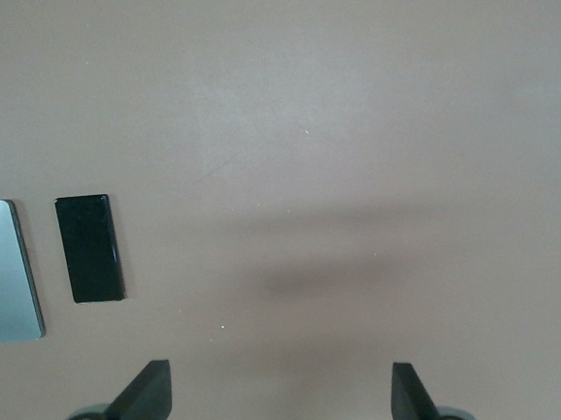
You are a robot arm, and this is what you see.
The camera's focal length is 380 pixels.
<question>The phone at pixel (84, 215): how wide? Answer in centimeters.</question>
<answer>7.6 centimetres or so.</answer>
<question>longest dimension the phone at pixel (84, 215)
Answer in centimeters.</question>
<answer>Approximately 15.7 centimetres.</answer>
<question>Tell me the distance from the viewpoint to the phone at pixel (84, 215). Answer in centimeters.</question>
<answer>52.7 centimetres.</answer>
